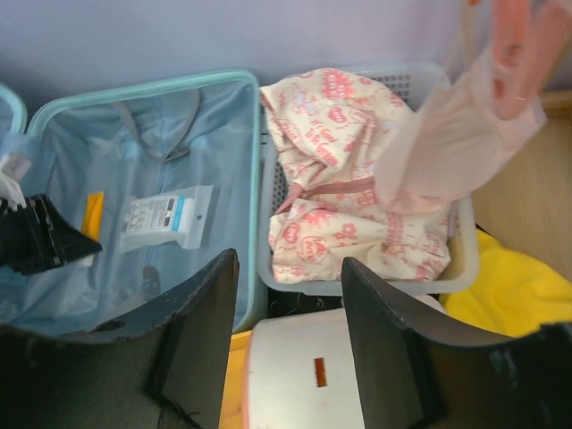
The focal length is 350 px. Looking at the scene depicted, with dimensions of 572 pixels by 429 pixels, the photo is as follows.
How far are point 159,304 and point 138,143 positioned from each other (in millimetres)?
635

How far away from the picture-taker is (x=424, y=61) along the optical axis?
523mm

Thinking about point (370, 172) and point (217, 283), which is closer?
point (217, 283)

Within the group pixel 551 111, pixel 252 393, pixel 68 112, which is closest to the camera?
pixel 252 393

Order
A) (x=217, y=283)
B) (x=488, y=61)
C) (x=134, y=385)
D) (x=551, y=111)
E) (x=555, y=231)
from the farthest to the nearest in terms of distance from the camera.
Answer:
(x=551, y=111), (x=555, y=231), (x=488, y=61), (x=217, y=283), (x=134, y=385)

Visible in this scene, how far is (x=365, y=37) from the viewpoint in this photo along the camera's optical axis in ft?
1.636

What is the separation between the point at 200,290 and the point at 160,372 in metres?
0.034

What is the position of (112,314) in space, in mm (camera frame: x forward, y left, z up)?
(528, 270, -146)

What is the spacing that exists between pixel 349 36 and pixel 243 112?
21.9 cm

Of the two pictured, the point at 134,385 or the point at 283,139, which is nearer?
the point at 134,385

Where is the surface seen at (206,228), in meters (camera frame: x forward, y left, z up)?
(0.561, 0.134, -0.016)

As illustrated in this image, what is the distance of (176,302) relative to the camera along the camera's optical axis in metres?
0.093

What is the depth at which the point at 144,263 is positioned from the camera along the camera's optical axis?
57.8 centimetres

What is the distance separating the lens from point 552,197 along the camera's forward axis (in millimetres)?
501

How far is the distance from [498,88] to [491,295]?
1.080 feet

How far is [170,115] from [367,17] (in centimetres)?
37.7

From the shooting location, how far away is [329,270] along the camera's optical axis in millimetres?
421

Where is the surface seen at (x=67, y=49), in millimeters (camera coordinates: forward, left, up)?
(563, 362, 275)

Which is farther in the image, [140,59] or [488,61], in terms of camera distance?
[140,59]

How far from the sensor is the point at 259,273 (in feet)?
1.442

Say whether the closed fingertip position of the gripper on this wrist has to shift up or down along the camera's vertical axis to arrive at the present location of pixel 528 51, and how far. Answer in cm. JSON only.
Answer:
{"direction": "up", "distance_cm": 8.7}

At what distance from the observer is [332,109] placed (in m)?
0.498

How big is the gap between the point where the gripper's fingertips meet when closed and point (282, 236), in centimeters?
29.5

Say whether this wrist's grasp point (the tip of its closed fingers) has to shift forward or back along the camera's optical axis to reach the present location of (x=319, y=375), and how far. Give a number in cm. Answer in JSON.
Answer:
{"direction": "forward", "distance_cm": 11.0}

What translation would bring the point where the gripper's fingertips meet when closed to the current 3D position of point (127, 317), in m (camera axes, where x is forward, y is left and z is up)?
(-0.065, 0.037, -0.005)

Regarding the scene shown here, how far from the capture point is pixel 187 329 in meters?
0.085

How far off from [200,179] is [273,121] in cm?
18.6
